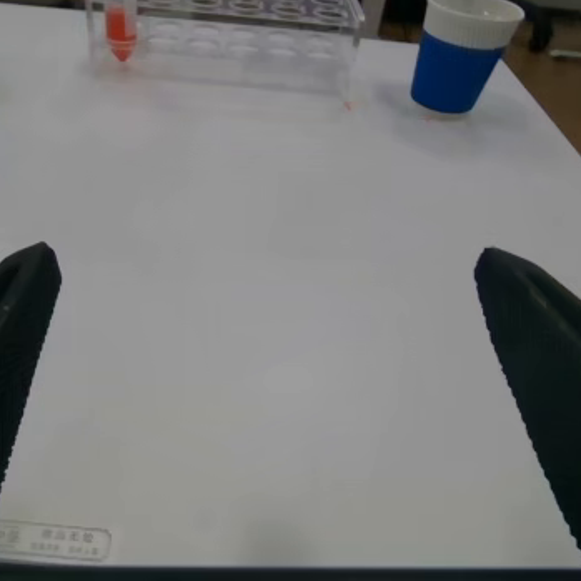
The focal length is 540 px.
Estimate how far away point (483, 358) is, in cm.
29.6
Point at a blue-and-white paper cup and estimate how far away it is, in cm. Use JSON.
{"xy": [473, 20], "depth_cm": 42.6}
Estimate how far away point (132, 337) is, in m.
0.289
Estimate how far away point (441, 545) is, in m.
0.223
